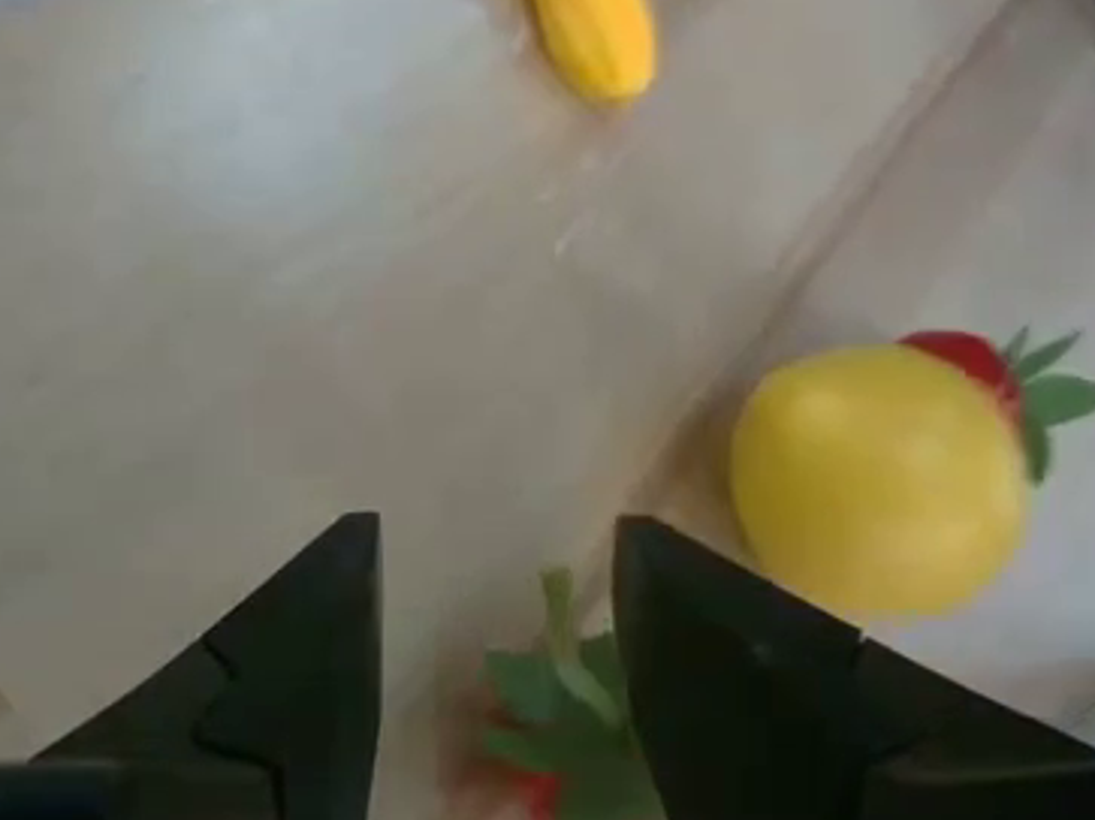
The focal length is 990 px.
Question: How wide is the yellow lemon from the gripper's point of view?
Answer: 0.045 metres

